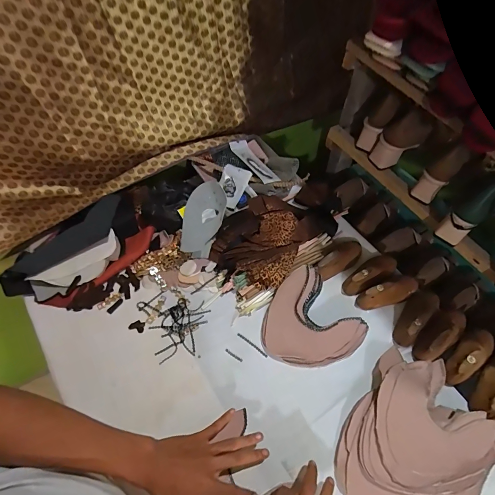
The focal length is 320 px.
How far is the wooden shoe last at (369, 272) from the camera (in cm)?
68.0
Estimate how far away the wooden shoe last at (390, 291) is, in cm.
65.7
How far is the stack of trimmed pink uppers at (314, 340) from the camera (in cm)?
61.5
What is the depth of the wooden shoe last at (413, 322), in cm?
63.1
